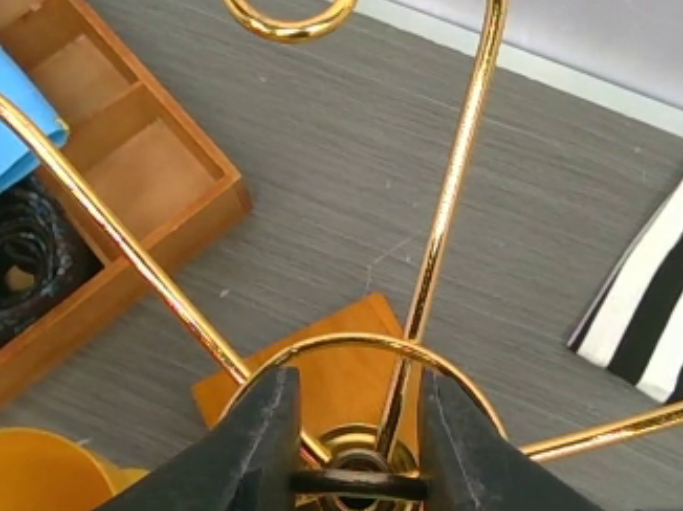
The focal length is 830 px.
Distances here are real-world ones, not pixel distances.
### Please determine how far apart the spot at pixel (451, 285) and the spot at pixel (510, 3) are.
18.5 cm.

### Need depth of the spot at pixel (451, 285) from the camera.
49.0 cm.

### Estimate the camera's range to the spot at pixel (459, 97).
53.1 cm.

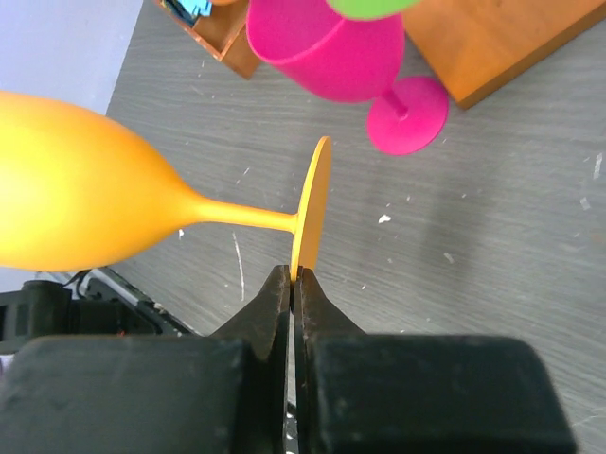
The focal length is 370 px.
### Please determine how far apart the spot at pixel (595, 270) and the spot at pixel (65, 157) are.
30.3 cm.

### Need depth of the spot at pixel (65, 157) from the camera.
13.9 cm.

### Estimate the camera's range to the spot at pixel (535, 191).
26.6 cm.

